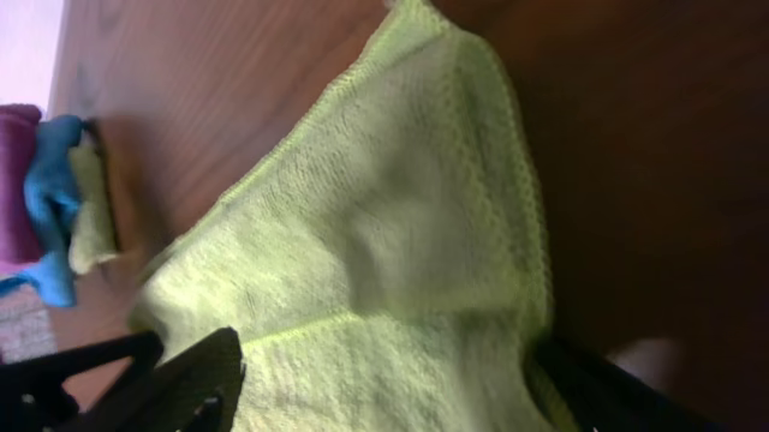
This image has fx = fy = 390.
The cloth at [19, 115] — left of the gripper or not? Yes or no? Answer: Yes.
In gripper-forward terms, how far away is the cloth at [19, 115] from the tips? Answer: 27.0 centimetres.
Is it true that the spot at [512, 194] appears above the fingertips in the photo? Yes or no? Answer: Yes.
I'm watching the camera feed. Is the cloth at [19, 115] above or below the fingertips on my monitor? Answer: Above.
